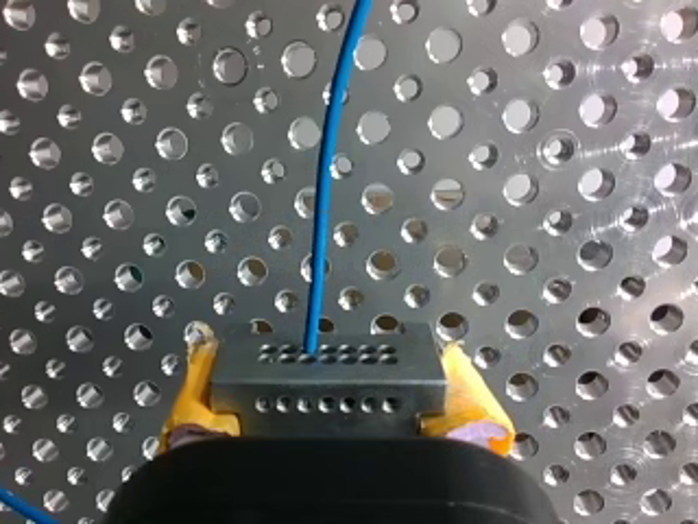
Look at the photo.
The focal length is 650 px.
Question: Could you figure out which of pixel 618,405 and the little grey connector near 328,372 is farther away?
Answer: Pixel 618,405

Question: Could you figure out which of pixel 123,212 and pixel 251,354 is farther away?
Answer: Pixel 123,212

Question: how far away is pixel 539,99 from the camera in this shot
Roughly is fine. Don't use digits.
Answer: Eighteen centimetres

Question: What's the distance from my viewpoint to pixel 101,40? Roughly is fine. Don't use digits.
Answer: Nineteen centimetres

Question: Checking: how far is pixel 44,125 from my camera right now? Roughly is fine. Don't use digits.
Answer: Twenty centimetres

